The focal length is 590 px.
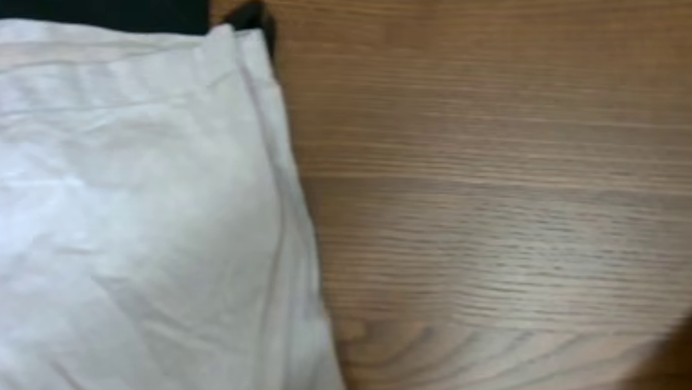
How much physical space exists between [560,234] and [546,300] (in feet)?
0.137

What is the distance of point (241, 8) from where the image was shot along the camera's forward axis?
1.223 feet

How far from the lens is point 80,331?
339 mm

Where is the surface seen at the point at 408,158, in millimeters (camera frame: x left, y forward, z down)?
(-40, 370, -22)

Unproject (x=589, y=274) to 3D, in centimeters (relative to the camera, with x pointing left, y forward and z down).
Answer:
(-15.2, 34.7, 4.9)

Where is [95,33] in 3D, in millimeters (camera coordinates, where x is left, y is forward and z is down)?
(144, 377, -93)

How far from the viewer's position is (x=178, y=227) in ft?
1.148

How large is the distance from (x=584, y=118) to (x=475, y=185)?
83 mm

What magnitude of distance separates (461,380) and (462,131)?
0.506ft

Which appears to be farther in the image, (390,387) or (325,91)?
(325,91)

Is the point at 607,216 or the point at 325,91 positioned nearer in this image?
the point at 607,216

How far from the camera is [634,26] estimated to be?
36.7cm

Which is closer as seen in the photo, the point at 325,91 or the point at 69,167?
the point at 69,167

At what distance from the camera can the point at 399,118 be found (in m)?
0.375

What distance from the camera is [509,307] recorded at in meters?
0.349

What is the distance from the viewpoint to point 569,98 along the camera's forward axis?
0.365m

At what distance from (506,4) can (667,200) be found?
0.163m

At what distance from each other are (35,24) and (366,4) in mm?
193

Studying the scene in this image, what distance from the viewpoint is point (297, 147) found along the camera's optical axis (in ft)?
1.242

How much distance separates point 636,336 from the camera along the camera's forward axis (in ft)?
1.108

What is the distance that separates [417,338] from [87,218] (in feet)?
0.652
